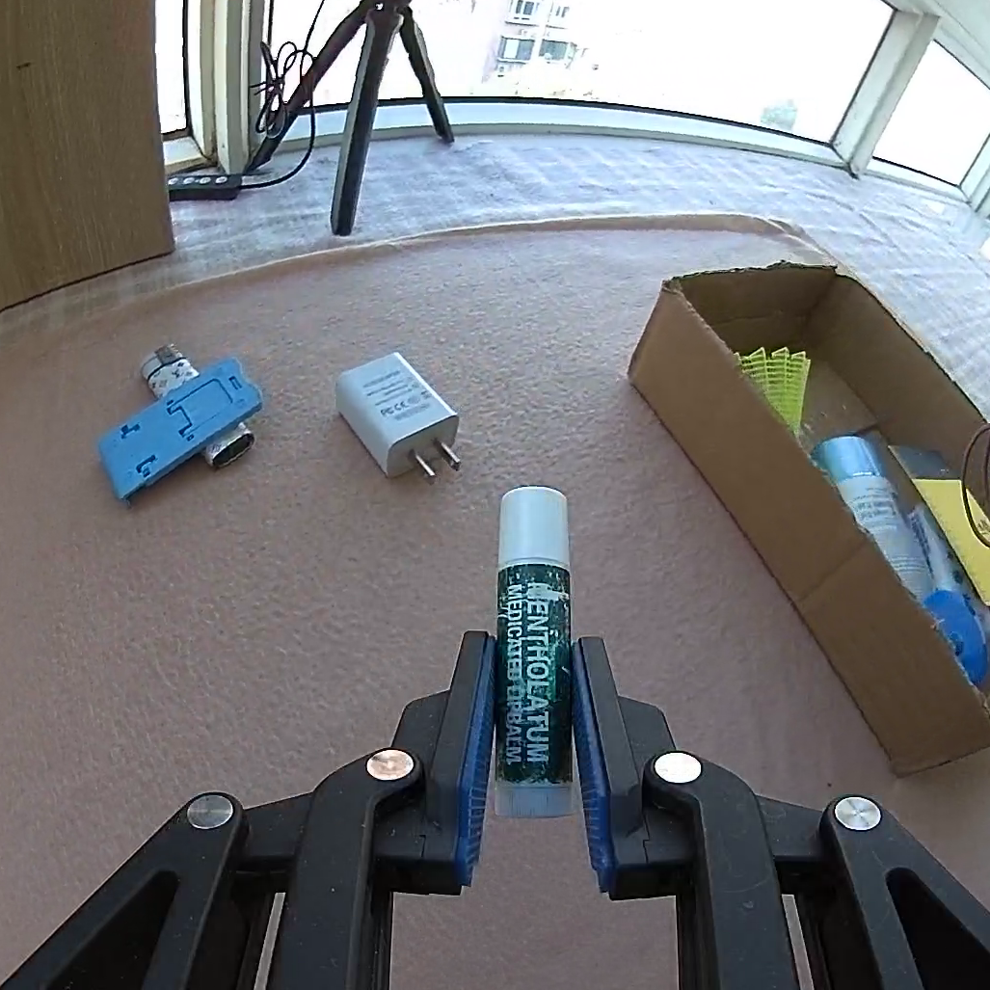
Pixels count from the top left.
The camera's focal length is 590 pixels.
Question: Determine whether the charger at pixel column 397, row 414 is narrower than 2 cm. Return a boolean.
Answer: False

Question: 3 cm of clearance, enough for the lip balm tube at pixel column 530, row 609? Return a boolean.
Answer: True

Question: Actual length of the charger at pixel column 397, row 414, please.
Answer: Around 5 cm

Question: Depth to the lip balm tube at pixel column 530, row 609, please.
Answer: Around 12 cm

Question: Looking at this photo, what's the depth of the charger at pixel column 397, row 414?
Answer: Around 24 cm

